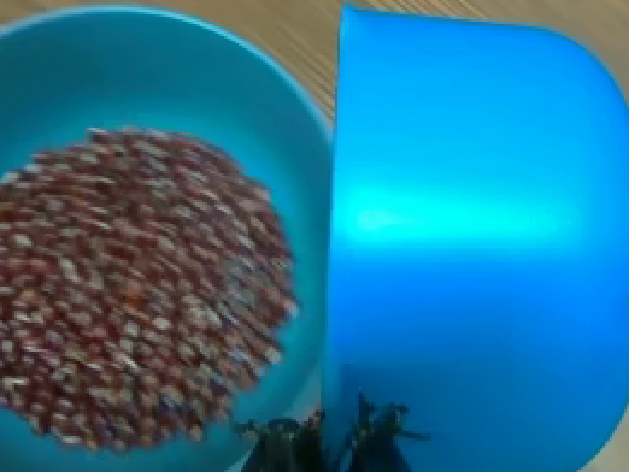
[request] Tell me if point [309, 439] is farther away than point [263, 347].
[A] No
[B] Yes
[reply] [A]
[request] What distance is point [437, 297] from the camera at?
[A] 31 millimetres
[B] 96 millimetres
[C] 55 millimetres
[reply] [B]
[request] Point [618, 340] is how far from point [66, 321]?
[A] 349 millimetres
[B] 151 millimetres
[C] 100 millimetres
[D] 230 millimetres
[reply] [D]
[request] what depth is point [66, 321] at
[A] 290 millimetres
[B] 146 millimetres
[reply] [A]
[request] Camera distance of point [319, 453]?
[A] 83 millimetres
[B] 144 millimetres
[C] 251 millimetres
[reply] [A]
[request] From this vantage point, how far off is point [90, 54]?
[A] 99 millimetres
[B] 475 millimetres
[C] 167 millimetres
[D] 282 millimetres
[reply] [D]
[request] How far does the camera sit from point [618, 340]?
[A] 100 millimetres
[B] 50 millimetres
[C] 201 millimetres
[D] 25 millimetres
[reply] [A]
